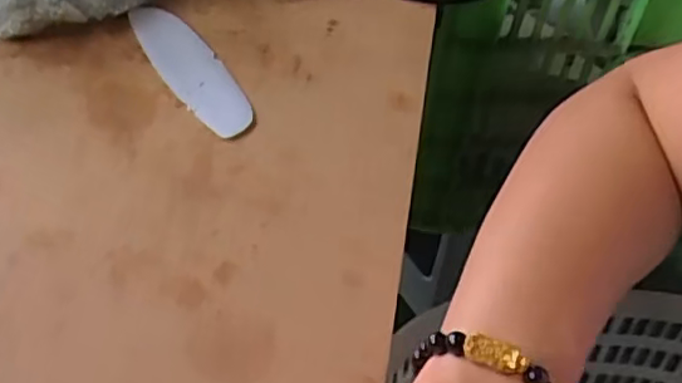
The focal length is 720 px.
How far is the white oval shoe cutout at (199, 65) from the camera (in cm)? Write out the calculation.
Edge pixels: (137, 8), (242, 133)
Actual span ~ 10.6 cm
Span in pixels = sqrt((242 - 137)**2 + (133 - 8)**2) = 163 px
Distance from the camera = focal length * actual span / span in pixels = 720 * 10.6 / 163 = 46.8 cm
